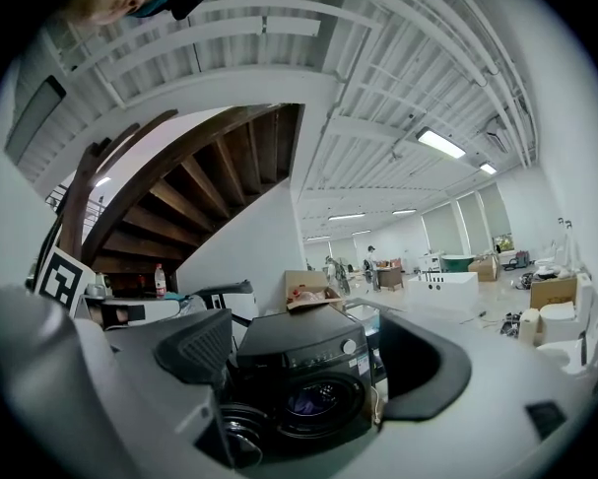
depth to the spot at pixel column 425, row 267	4.62m
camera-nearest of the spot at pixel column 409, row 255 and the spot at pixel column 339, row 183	the spot at pixel column 339, row 183
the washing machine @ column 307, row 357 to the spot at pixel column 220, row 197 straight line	1.63m
